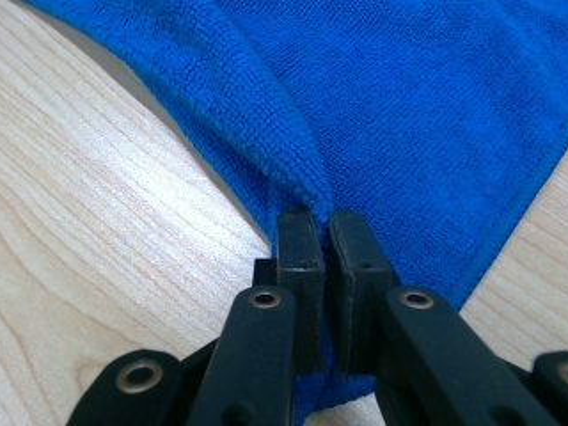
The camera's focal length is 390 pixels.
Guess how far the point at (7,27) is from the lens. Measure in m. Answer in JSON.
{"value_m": 0.157}

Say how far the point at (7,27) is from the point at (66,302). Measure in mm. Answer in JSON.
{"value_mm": 123}

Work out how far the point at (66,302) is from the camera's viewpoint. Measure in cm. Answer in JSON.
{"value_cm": 11.0}

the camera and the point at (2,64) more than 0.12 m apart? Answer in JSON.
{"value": true}

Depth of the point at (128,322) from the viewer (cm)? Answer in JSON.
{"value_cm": 10.8}

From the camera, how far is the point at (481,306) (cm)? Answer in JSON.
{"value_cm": 11.6}

